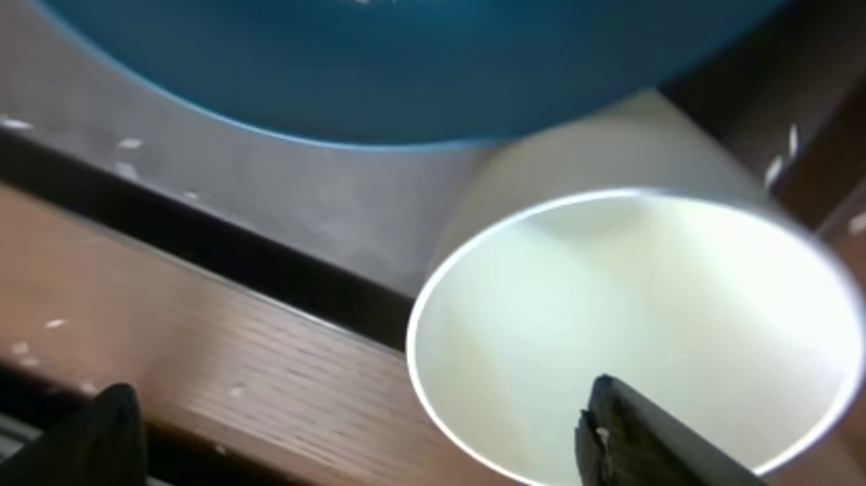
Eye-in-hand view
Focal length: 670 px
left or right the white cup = right
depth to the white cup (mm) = 143
